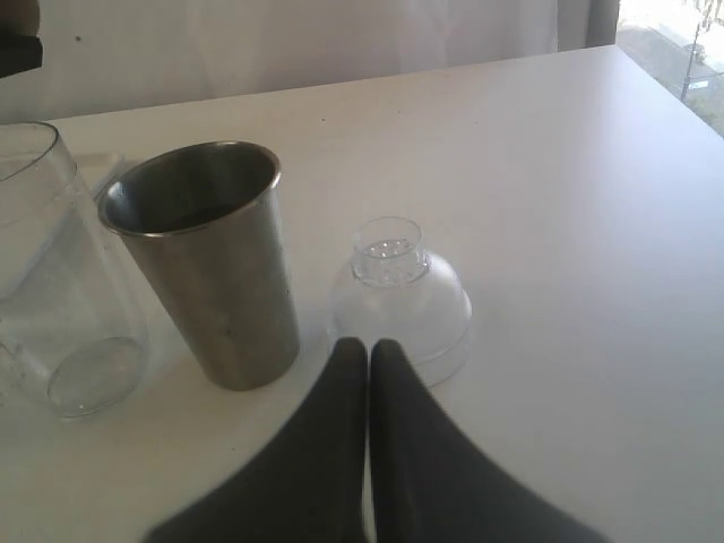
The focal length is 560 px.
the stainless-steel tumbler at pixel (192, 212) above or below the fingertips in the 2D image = Above.
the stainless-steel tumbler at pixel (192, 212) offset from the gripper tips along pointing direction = 0.206 meters.
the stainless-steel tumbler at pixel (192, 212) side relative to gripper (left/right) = Left.
